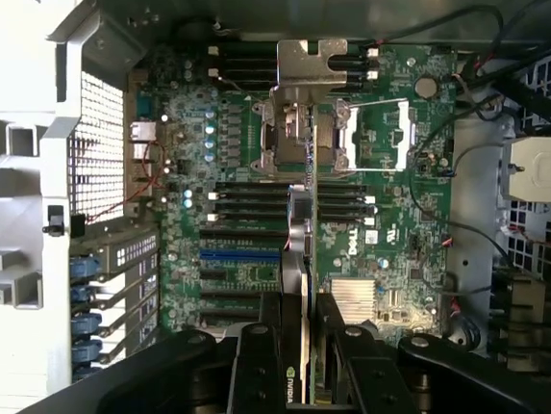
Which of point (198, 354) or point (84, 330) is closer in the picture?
point (198, 354)

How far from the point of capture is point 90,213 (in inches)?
10.50

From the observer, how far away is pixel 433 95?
35.6 centimetres

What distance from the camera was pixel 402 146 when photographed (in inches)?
12.52

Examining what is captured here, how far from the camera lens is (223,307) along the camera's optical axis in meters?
0.382

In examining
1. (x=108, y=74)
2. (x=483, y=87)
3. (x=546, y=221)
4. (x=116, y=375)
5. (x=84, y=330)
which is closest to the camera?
(x=116, y=375)

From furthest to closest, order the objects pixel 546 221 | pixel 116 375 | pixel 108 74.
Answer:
pixel 546 221 → pixel 108 74 → pixel 116 375

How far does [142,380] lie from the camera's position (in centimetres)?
8.4

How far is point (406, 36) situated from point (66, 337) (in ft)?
1.170

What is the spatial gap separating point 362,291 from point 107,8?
0.314 metres

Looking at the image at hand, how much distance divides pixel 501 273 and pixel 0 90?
520 mm

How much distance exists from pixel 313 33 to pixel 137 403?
0.334 m

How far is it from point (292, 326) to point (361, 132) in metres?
0.261

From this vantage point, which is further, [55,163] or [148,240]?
[148,240]

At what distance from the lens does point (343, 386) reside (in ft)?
0.308

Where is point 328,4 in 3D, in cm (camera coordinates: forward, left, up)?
(28.1, -4.0, 15.2)

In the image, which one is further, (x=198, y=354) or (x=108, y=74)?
(x=108, y=74)

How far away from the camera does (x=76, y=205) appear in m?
0.241

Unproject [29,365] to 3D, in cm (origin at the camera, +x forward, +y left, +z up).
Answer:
(41.0, 27.2, -17.5)

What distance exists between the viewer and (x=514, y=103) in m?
0.361

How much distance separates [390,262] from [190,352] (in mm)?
308

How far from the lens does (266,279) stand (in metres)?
0.377

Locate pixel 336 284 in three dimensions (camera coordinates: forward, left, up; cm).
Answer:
(37.1, -5.9, -7.5)
